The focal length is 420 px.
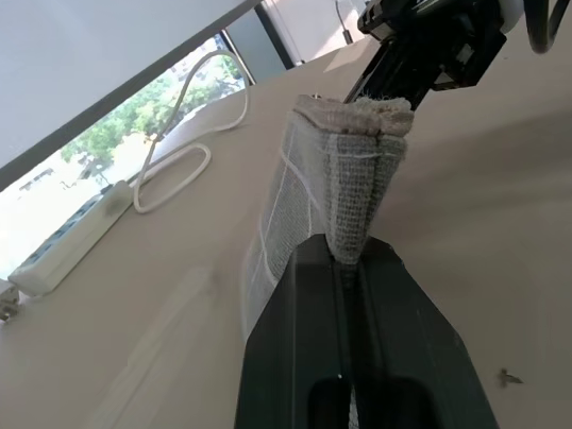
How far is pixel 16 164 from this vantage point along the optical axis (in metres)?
0.721

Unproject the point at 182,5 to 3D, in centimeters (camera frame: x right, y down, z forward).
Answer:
(-25.9, -52.5, 105.1)

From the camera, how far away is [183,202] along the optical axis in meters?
0.466

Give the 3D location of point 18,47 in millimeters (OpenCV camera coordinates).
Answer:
(-474, -297, 747)

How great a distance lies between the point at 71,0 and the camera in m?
0.832

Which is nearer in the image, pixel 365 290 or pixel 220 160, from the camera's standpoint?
pixel 365 290

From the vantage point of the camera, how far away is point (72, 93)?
81.2 centimetres

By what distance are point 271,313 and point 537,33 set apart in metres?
0.174

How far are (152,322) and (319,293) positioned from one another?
25.9 centimetres

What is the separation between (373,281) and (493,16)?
0.155 m

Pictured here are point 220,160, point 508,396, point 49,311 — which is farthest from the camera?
point 220,160

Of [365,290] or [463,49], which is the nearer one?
[365,290]

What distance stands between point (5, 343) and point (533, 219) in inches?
18.29

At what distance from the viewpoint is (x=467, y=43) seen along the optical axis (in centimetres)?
18.0

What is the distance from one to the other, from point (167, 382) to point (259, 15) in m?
1.274

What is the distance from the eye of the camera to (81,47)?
83.5 cm

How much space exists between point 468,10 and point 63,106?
81.0cm

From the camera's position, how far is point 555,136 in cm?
23.0

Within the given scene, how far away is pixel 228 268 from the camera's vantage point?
304mm

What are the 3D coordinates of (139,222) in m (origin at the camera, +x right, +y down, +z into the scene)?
(-0.168, 0.009, 0.487)

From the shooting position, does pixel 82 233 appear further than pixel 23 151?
No

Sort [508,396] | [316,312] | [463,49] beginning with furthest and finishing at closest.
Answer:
[463,49] → [508,396] → [316,312]

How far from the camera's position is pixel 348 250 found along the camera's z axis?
0.249 ft
